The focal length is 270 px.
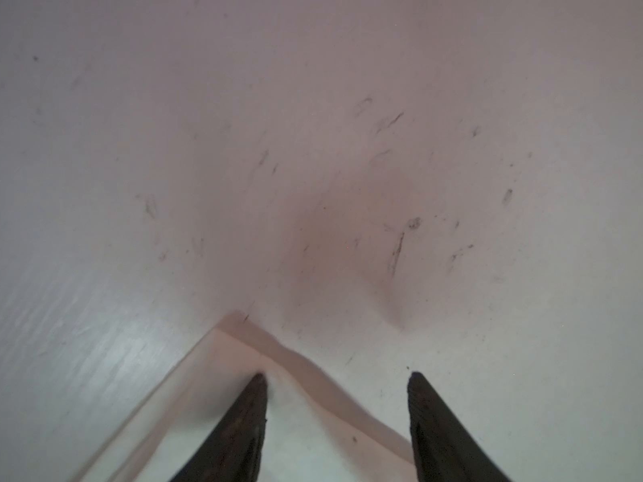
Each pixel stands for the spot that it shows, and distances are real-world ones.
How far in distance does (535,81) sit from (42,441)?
0.216 m

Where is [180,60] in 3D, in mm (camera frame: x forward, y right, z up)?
(84, -42, 51)

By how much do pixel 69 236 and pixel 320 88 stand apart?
0.090 m

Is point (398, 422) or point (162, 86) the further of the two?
point (398, 422)

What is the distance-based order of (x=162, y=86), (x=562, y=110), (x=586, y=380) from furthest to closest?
1. (x=586, y=380)
2. (x=562, y=110)
3. (x=162, y=86)

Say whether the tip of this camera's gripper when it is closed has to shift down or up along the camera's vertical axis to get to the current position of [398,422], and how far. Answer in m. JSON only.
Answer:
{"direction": "down", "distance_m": 0.026}

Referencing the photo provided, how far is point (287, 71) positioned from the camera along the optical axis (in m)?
0.088

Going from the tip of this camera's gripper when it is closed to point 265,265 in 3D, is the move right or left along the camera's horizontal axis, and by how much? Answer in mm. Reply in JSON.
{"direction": "left", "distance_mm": 25}

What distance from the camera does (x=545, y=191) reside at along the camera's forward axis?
111 millimetres

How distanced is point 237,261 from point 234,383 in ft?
0.146

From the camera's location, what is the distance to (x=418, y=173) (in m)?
0.101

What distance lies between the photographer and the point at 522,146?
10.6 centimetres

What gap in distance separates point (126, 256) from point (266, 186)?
0.049 m

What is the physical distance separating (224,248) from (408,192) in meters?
0.070

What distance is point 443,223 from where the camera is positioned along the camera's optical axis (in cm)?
10.7

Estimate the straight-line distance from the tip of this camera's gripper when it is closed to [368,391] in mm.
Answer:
28

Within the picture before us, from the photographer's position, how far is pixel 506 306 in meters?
0.118

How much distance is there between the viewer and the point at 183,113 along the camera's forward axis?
86 millimetres

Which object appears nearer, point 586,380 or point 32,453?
point 32,453

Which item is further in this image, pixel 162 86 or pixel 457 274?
pixel 457 274

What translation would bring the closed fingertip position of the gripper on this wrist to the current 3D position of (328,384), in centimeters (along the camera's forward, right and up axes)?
(1.7, -0.2, -0.6)

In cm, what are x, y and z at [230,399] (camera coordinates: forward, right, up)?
(10.5, -3.4, -5.6)

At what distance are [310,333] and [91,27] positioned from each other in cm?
11.2

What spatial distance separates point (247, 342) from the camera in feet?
0.338

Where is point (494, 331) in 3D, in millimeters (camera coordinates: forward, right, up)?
(119, 79, -38)

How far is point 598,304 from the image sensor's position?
0.126 metres

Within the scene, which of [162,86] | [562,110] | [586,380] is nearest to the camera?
[162,86]
